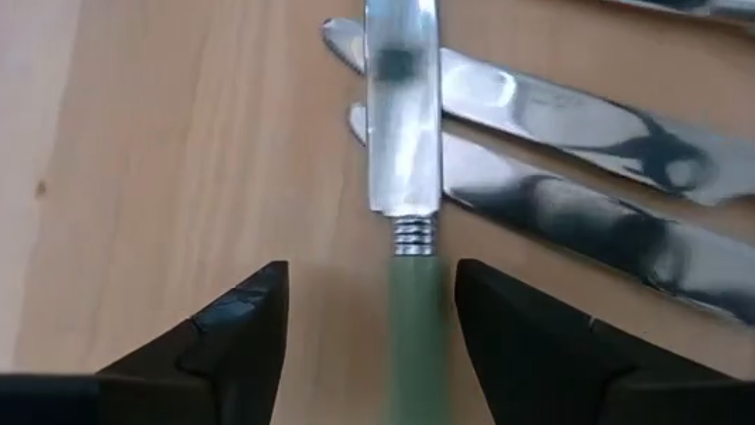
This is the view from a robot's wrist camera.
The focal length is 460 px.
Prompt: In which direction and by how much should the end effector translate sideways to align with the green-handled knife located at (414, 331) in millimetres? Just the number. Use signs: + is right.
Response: +10

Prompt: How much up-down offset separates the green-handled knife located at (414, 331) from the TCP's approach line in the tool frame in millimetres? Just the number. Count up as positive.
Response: -9

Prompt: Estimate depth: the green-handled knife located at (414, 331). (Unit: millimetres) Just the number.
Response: 108

